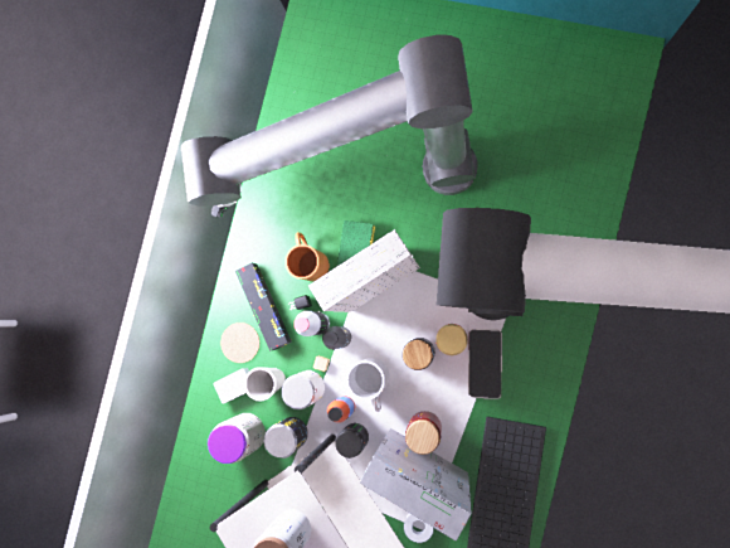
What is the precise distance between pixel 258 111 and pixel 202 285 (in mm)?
522

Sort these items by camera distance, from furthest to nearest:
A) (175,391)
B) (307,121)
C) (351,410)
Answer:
(175,391) → (351,410) → (307,121)

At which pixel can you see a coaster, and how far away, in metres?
(239, 343), 1.488 metres

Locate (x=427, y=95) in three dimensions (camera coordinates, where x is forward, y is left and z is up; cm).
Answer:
(87.3, -8.6, 24.7)

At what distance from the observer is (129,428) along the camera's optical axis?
1.486m

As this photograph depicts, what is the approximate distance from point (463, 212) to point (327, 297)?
1.604 feet

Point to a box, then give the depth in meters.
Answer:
(365,275), 1.157 meters

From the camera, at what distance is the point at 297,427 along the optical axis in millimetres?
1389

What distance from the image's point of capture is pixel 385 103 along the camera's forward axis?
921 millimetres

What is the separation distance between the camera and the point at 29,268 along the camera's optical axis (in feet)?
8.498

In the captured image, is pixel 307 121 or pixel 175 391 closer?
pixel 307 121

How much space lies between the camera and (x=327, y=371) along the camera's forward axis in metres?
1.456

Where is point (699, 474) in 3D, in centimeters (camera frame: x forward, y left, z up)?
(216.6, -116.0, -69.5)

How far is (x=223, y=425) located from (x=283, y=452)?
0.468ft

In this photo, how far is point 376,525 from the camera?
1410 mm

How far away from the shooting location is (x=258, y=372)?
4.625ft

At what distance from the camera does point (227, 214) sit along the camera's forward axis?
1.753 meters

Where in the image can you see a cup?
[263,382]

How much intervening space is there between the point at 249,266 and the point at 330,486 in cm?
54.0

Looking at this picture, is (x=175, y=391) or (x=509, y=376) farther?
(x=175, y=391)
